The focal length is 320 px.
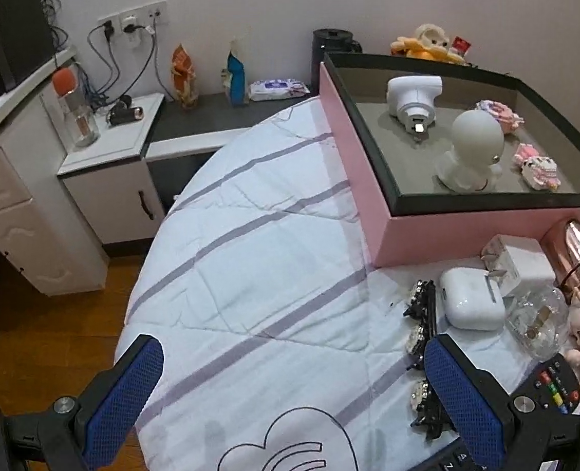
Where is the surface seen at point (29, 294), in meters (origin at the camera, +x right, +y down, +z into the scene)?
(-1.092, 0.236, 0.976)

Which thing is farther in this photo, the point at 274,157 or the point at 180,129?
the point at 180,129

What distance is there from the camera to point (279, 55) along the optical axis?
3.208 ft

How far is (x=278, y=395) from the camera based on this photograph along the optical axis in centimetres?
14.2

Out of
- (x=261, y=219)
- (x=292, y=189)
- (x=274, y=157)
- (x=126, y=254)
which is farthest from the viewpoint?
(x=126, y=254)

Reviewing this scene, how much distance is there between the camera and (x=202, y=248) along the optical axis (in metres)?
0.202

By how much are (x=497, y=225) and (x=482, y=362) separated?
8.7cm

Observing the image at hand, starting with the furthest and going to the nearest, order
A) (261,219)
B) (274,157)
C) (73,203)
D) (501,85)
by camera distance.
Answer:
(73,203) > (501,85) > (274,157) > (261,219)

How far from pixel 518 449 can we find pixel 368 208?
169 millimetres

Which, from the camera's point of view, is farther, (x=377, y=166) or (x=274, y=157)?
(x=274, y=157)

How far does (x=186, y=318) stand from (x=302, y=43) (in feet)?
3.486

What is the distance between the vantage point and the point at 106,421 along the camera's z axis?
0.062m

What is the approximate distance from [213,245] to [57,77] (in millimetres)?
846

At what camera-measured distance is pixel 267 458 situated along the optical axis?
0.396 feet

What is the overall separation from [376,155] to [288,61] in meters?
0.997

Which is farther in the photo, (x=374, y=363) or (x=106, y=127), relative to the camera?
(x=106, y=127)

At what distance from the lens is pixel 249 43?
92.9 cm

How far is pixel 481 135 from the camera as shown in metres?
0.190

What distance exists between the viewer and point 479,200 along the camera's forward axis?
0.159m

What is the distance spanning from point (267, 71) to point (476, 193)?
104.4cm

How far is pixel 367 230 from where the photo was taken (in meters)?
0.205

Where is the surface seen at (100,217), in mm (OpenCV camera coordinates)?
(-626, -64, 916)

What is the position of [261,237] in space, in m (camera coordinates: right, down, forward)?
(-0.019, 0.001, 0.207)
